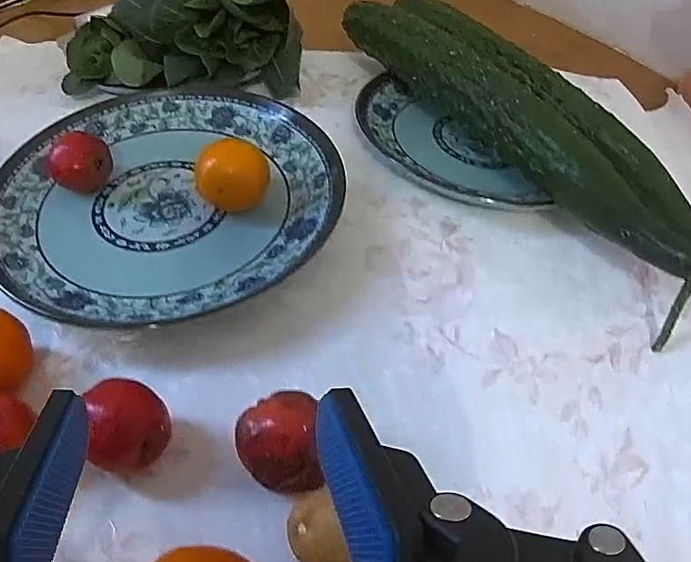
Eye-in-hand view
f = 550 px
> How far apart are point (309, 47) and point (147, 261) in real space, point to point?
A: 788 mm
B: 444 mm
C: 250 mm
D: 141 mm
C
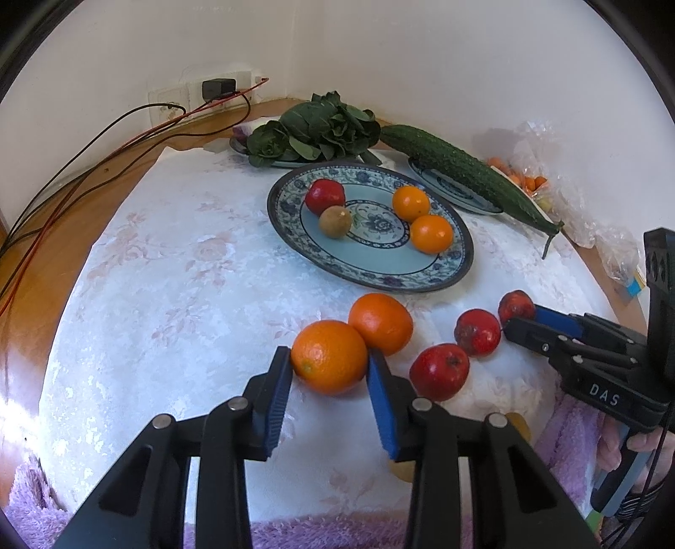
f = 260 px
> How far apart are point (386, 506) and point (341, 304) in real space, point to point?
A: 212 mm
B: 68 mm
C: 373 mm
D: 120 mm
D
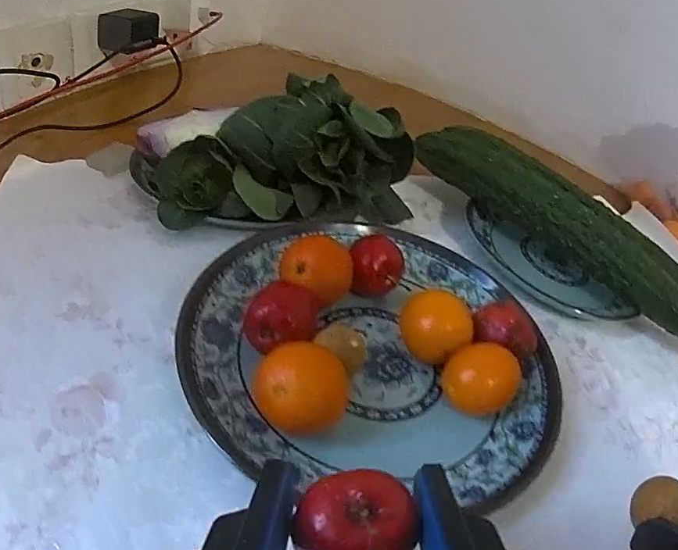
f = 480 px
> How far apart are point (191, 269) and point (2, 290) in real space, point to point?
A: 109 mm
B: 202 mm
A
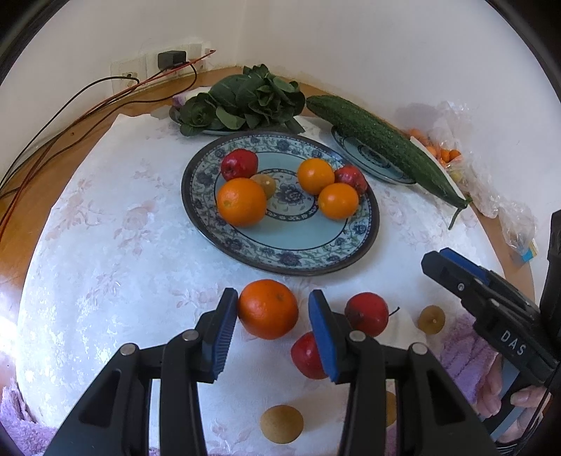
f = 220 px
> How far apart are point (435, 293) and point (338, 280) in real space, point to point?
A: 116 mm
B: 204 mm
A
